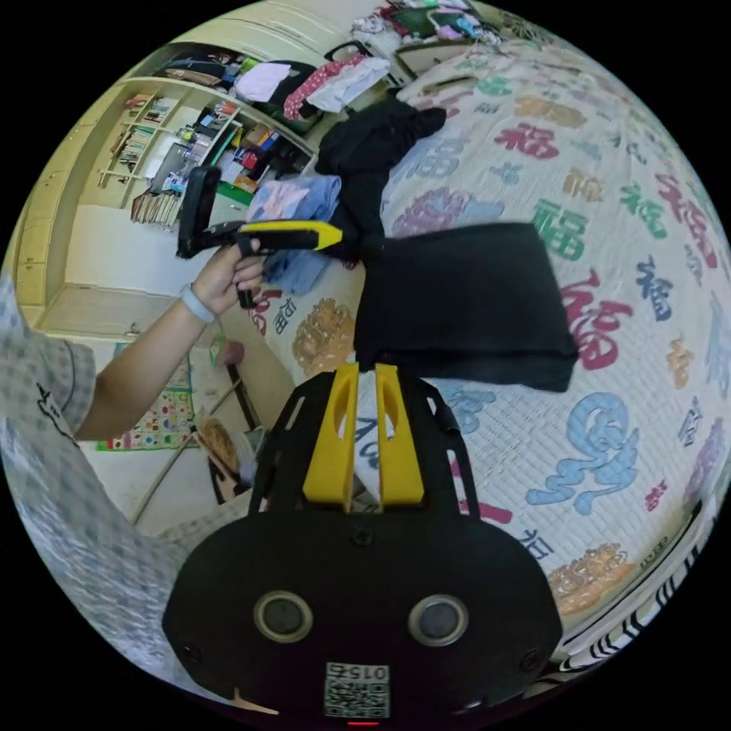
Q: Given 800 mm, is the spot at pixel (352, 256) nearer the camera than that?
A: Yes
B: No
A: A
Q: I'd like the distance from the camera to the spot at pixel (240, 411).
A: 1370 mm
B: 945 mm
A: A
Q: Find the depth of the spot at pixel (506, 524).
A: 197 mm
B: 96 mm
C: 47 mm
A: A
Q: Under 160 mm from the camera, the spot at pixel (336, 341)?
A: No
B: Yes
A: A
Q: The spot at pixel (266, 323) is how far from the camera?
A: 846 mm
B: 510 mm
A: B
